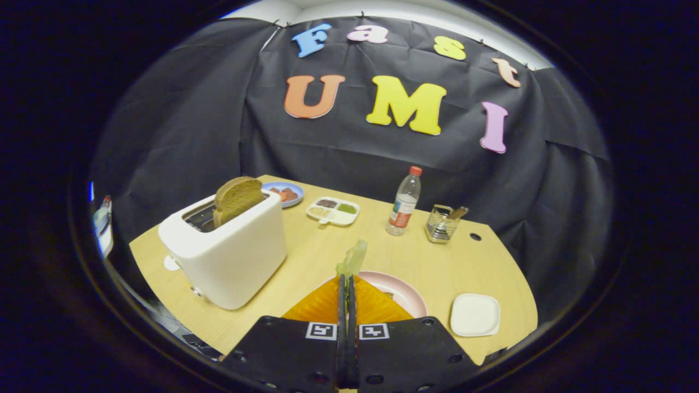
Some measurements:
For this image, determine the depth of the spot at pixel (280, 117). Reply in plain English.

0.776 metres.

Find the depth of the spot at pixel (305, 125). Reply in plain English.

Around 0.791 metres.

Give me the depth of the spot at pixel (262, 85). Reply in plain English.

The depth is 0.674 metres.

Estimate the true distance between the spot at pixel (371, 252) and the spot at pixel (305, 125). Reply in plain English.

0.748 metres

What's the length of the vector from the spot at pixel (446, 108) to the spot at pixel (262, 85)? Reply in plain English.

My estimate is 0.997 metres.

What's the z-distance of the spot at pixel (479, 160) from the camera? Reply in plain English.

It's 0.710 metres away.

